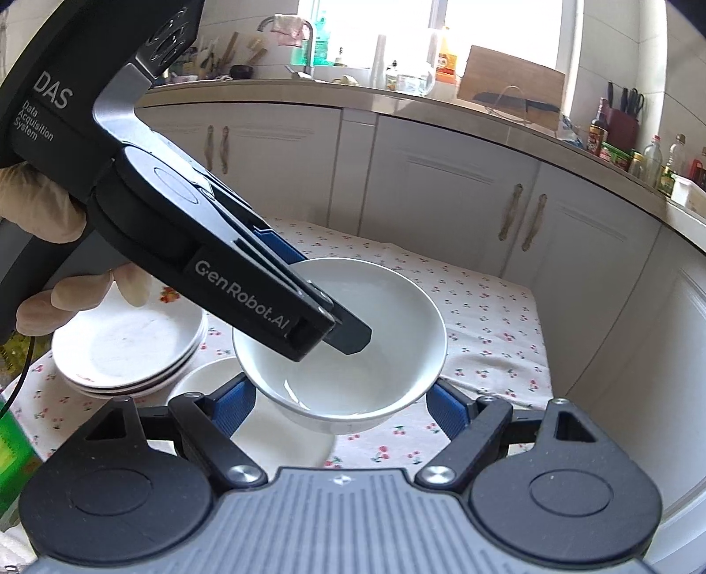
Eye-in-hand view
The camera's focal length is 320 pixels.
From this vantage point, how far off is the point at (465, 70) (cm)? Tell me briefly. About 84.8cm from the camera.
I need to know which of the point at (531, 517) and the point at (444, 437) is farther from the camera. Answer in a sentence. The point at (444, 437) is farther.
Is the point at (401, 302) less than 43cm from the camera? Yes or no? Yes.
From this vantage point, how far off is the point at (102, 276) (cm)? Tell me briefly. Approximately 10.9cm.
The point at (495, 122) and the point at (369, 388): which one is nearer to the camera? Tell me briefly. Looks like the point at (369, 388).
